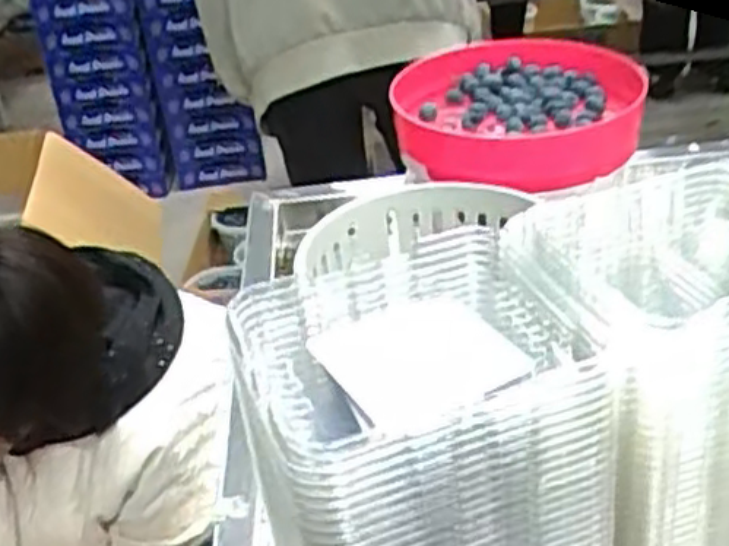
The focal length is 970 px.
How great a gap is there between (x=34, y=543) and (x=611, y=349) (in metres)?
0.92

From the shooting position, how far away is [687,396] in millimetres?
361

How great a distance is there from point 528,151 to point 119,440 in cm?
56.7

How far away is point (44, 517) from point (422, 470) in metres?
0.85

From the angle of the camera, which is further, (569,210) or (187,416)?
(187,416)

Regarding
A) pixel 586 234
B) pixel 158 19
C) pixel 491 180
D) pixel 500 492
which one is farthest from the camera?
pixel 158 19

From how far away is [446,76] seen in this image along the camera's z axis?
2.678 ft

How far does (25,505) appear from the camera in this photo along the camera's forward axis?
1.06 metres

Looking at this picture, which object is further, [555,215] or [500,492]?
[555,215]

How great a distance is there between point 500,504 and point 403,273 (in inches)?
4.64

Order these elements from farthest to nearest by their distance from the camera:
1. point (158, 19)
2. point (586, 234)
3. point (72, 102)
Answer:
point (72, 102), point (158, 19), point (586, 234)

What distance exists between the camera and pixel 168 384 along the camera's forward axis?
1083mm

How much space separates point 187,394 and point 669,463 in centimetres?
78.0

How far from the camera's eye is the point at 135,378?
103.4cm

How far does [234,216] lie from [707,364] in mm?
1893

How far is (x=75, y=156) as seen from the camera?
1723 mm

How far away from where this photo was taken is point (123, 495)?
1.06 metres

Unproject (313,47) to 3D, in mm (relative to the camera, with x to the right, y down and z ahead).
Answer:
(-77, -339, 1455)

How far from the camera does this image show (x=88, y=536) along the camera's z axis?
1083 mm

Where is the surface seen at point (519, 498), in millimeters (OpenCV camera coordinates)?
(57, 82, 352)

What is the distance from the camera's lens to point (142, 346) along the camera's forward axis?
1.05 meters

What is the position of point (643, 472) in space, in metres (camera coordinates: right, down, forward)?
(0.110, 0.079, 0.380)

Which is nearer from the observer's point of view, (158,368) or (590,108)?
(590,108)
